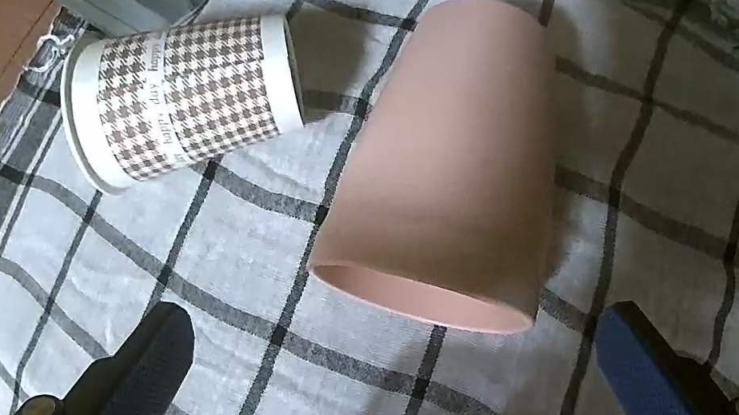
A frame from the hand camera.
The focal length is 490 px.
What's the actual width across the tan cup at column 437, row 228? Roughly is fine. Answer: Roughly 64 millimetres
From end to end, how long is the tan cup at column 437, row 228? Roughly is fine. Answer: Roughly 121 millimetres
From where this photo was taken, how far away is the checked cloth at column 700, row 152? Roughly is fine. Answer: Roughly 193 millimetres
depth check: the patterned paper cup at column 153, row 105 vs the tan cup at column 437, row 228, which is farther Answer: The patterned paper cup
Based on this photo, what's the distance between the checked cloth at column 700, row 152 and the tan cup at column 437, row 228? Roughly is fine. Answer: Roughly 146 millimetres
